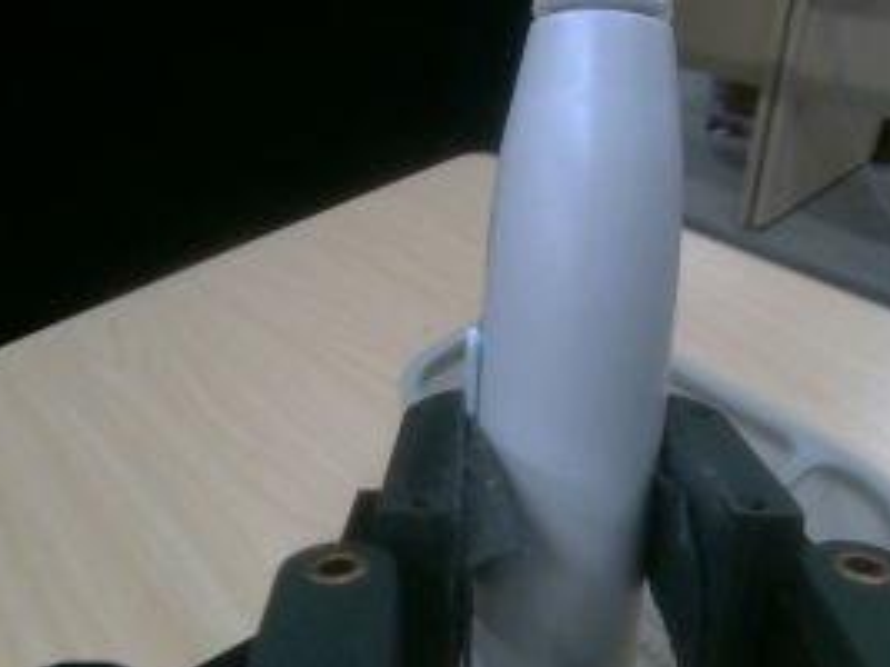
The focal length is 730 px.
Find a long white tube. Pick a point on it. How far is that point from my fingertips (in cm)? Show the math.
Where the fingertips would meet: pixel (546, 442), depth ≈ 11.2 cm
Long white tube: pixel (585, 231), depth ≈ 8.6 cm
Ahead = object depth - fingertip depth = 8.6 - 11.2 = -2.6 cm
Right of the fingertips ≈ 0.3 cm
Down from the fingertips ≈ -2.6 cm
Straight-line distance = √(ahead² + right² + down²) = √((-2.6)² + 0.3² + (-2.6)²) = 3.7 cm
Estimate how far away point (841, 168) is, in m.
1.780
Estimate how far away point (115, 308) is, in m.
0.483
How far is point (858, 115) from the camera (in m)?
1.699
